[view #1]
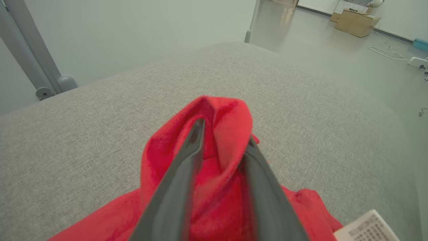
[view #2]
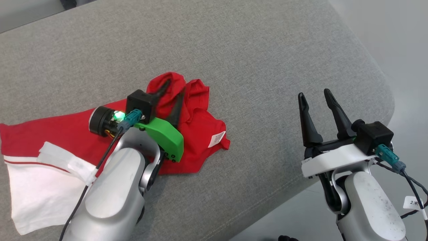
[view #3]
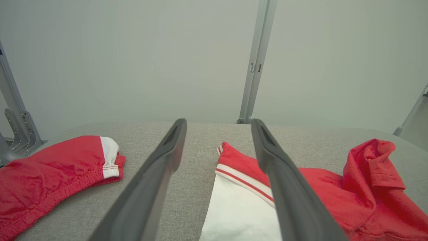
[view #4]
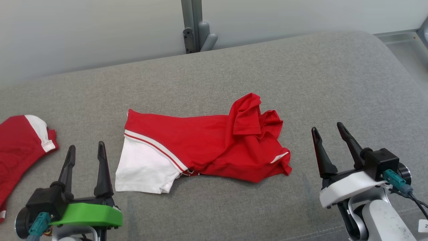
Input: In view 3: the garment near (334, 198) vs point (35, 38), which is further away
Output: point (35, 38)
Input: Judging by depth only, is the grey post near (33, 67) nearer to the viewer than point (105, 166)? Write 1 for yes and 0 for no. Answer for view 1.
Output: 0
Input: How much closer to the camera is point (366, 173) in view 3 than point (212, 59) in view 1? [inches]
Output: 5.0 inches
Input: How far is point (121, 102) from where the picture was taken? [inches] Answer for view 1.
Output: 8.8 inches
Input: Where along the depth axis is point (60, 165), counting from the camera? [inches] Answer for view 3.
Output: 9.5 inches
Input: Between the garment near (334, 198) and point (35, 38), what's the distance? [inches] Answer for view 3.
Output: 39.2 inches
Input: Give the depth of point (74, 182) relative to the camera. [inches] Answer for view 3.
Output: 8.9 inches
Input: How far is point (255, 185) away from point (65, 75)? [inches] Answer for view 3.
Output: 32.4 inches
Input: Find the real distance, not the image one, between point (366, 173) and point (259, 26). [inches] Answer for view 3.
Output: 23.2 inches
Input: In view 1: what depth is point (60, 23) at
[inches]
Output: 15.5 inches
